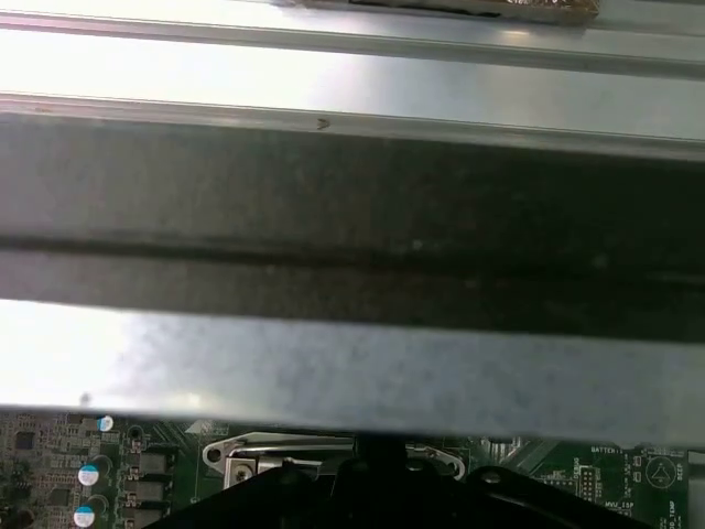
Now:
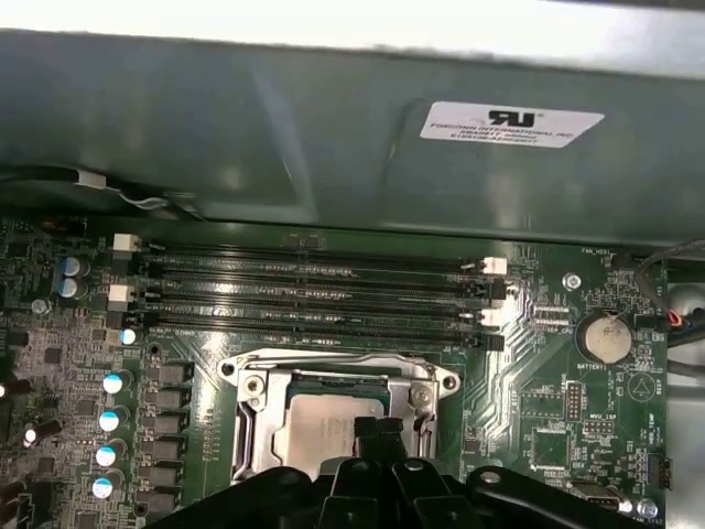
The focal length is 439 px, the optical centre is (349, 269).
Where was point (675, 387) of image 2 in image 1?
[698, 466]
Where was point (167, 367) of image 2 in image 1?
[148, 455]
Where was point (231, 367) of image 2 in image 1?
[218, 453]
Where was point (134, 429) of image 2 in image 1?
[113, 520]
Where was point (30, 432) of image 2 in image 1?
out of view
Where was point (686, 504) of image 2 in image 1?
out of view
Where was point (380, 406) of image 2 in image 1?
hidden
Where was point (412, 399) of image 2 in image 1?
hidden
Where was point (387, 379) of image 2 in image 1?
hidden
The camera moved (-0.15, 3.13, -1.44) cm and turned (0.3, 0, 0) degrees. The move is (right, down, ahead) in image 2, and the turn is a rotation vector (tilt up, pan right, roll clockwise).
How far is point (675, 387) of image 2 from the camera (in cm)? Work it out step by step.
Match in image 1: (698, 466)
Lens distortion: small
Without the rotation = (698, 466) rotated by (-0.3, 0, 0) degrees = (699, 469)
Disparity in y = 469 − 387 = 82 px
Pixels from centre = 469 − 269 = 200 px
Depth = (focal length × move down − pixels from centre × move ahead) / disparity = (439 × 3.13 − 200 × (-1.44)) / 82 = (1374.07 − (-288)) / 82 = 1662.07 / 82 = 20.3 cm
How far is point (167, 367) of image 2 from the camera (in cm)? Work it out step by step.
Match in image 1: (148, 455)
Lens distortion: small
Without the rotation = (148, 455) rotated by (-0.3, 0, 0) degrees = (148, 458)
Disparity in y = 458 − 367 = 91 px
Pixels from centre = 458 − 269 = 189 px
Depth = (focal length × move down − pixels from centre × move ahead) / disparity = (439 × 3.13 − 189 × (-1.44)) / 91 = (1374.07 − (-272.16)) / 91 = 1646.23 / 91 = 18.1 cm
